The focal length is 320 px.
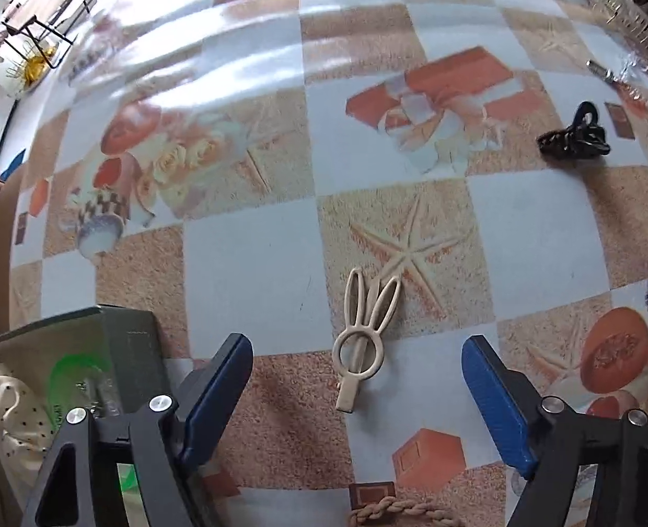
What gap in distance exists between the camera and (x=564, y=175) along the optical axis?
121 millimetres

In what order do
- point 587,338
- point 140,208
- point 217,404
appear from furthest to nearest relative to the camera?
point 140,208 > point 587,338 > point 217,404

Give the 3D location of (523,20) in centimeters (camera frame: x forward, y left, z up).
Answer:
(13.7, -12.9, 16.2)

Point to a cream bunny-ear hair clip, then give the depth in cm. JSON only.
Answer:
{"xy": [365, 340], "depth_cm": 12.5}

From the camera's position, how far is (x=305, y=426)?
0.123m

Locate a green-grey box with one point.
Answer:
(62, 350)

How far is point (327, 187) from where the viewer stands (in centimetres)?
13.8

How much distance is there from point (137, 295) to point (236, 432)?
0.083 m

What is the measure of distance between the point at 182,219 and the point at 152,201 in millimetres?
25

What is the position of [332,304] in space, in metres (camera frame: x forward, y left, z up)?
(0.130, -0.003, -0.017)

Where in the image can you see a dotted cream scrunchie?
(7, 402)

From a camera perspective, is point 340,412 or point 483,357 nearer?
point 483,357

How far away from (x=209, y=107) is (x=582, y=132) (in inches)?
7.51

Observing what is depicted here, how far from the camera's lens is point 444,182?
130 millimetres

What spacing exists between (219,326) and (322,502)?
9.2 cm

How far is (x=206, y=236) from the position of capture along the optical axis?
0.470ft

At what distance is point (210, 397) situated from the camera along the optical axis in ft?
0.261

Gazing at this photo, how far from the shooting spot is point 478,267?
0.122 meters

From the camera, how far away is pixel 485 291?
120mm

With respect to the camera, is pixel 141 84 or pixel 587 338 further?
pixel 141 84
